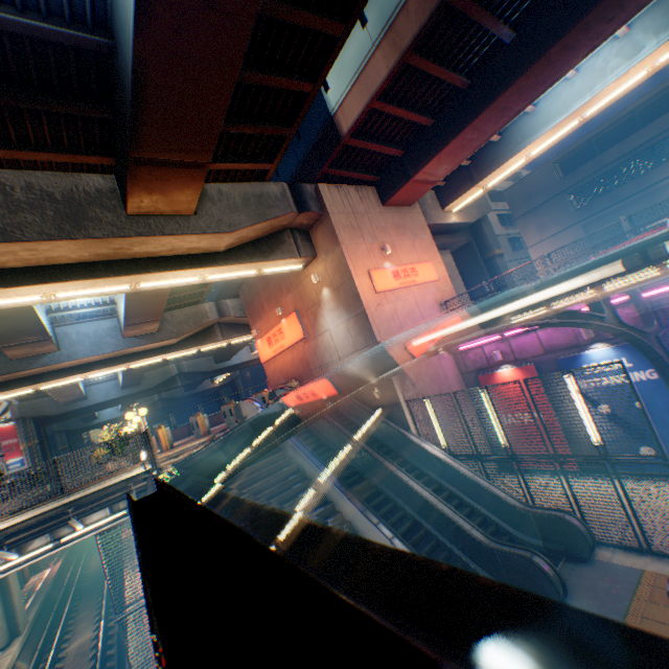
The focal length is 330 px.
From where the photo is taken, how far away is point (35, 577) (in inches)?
1047

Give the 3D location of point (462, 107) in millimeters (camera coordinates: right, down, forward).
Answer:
(4845, -8602, 12656)

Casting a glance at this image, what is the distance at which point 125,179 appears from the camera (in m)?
9.54

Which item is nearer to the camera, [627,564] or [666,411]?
[627,564]

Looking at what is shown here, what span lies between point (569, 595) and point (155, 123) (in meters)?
15.0

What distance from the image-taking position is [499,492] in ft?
34.9

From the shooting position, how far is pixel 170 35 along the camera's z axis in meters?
6.29

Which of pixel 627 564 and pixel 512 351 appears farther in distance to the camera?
pixel 512 351

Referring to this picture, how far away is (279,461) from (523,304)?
11.4 m

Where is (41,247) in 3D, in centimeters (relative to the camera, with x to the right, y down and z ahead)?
(-825, -246, 941)

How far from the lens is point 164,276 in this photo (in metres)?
12.4

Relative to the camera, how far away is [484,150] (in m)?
17.5

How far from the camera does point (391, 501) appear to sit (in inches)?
449

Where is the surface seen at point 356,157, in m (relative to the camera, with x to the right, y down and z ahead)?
(1.00, -7.92, 14.95)

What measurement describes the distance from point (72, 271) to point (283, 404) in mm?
11243

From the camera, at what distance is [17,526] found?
10.7m

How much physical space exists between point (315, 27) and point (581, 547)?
15.2m

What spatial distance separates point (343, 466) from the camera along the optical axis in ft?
42.9

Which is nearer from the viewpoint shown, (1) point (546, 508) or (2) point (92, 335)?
(1) point (546, 508)

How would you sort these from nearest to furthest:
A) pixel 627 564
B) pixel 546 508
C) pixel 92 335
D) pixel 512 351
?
1. pixel 627 564
2. pixel 546 508
3. pixel 512 351
4. pixel 92 335

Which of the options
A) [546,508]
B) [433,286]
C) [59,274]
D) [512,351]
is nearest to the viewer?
[546,508]

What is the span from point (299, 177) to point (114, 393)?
36.4 metres

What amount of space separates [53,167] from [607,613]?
18.2m
